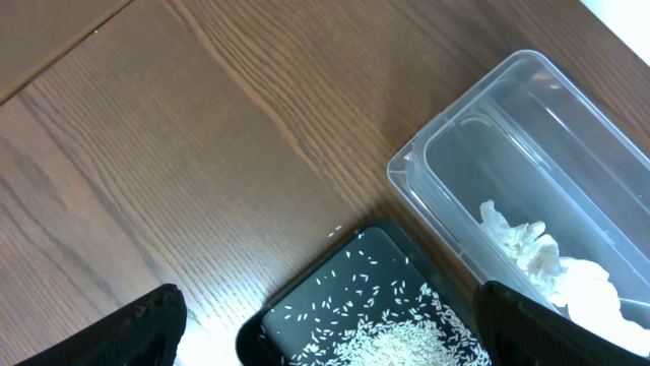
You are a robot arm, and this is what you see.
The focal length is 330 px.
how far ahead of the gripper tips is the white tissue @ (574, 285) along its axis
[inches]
6
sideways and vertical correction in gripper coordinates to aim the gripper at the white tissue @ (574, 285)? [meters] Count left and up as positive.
-0.23, -0.14
